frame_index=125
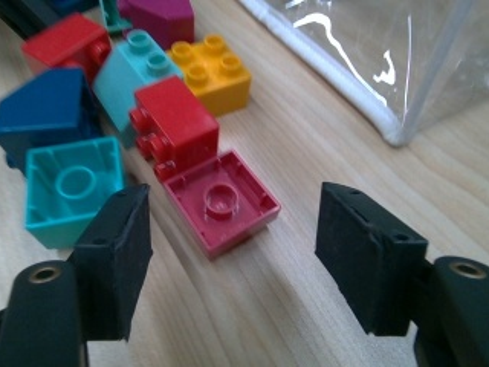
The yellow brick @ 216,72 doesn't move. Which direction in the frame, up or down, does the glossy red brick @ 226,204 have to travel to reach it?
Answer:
Up.
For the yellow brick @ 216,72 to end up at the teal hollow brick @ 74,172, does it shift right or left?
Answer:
Left.
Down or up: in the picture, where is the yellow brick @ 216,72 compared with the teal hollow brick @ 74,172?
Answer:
Up.
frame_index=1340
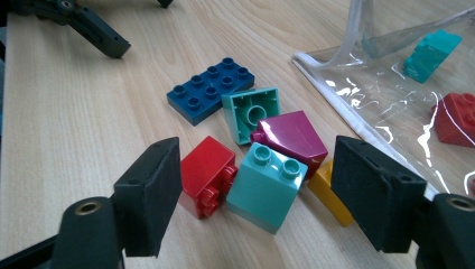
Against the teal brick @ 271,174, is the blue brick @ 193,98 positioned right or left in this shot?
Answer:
Left.
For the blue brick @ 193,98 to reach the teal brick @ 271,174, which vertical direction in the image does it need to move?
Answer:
Down.
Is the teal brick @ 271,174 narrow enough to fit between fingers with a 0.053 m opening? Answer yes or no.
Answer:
Yes.
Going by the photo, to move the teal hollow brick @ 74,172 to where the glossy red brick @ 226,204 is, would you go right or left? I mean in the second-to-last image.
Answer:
Right.
